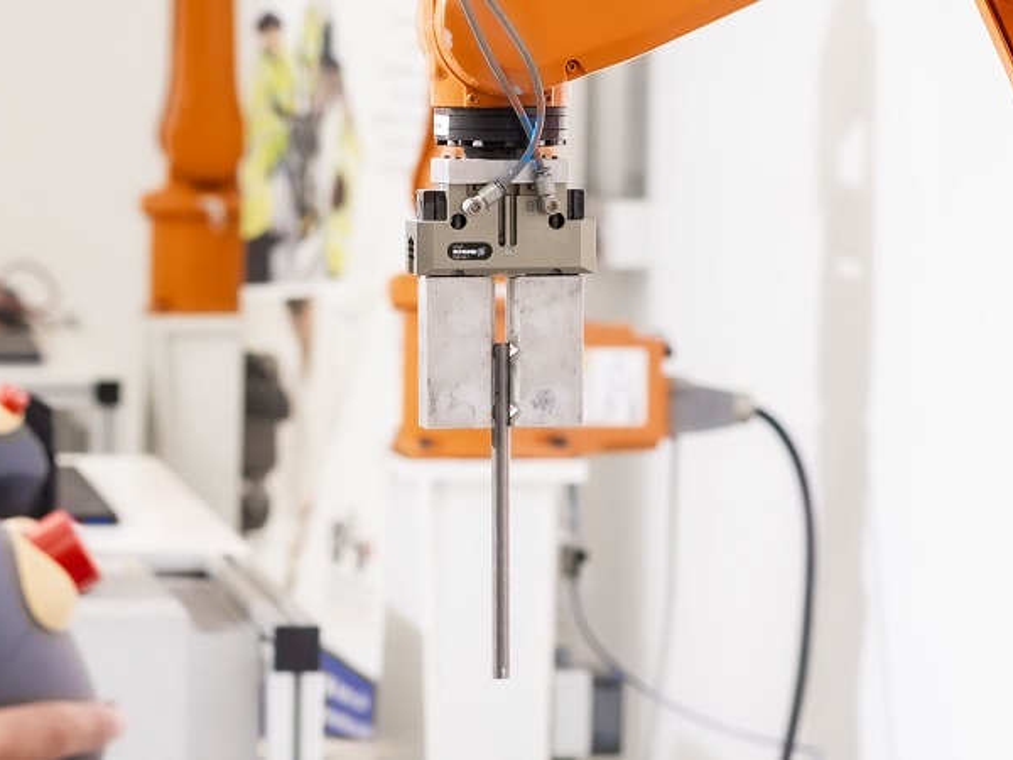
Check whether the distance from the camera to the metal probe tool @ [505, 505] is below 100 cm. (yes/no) No
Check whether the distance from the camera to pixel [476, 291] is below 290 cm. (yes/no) Yes
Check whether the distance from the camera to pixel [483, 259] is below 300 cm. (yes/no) Yes
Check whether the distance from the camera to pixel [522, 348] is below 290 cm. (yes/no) Yes
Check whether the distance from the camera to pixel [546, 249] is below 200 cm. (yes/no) Yes
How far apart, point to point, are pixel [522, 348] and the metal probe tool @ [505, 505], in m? 0.075
